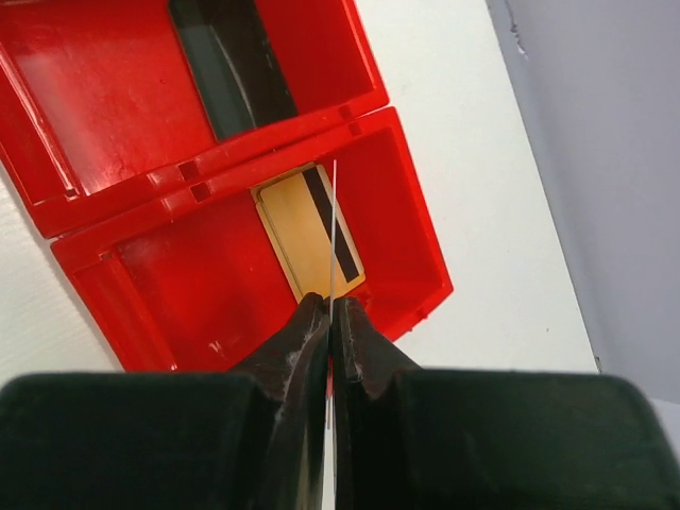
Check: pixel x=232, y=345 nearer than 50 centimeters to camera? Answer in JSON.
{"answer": true}
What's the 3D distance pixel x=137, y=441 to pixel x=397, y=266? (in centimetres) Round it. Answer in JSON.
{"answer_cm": 25}
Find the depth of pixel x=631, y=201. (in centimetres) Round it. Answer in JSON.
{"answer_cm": 44}
